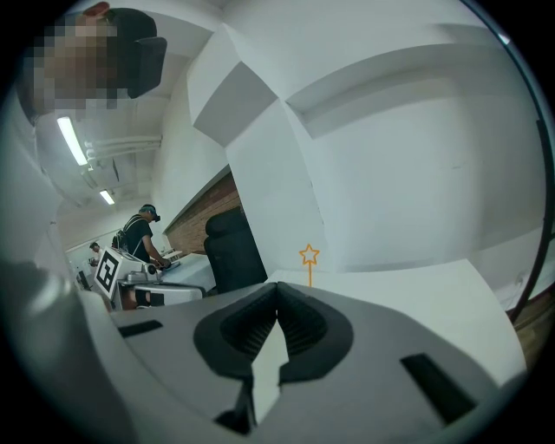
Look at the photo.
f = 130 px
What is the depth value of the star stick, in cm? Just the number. 52.9
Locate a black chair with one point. x=232, y=251
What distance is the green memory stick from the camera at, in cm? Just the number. can't see any green memory stick
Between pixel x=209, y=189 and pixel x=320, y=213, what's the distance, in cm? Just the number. 111.6
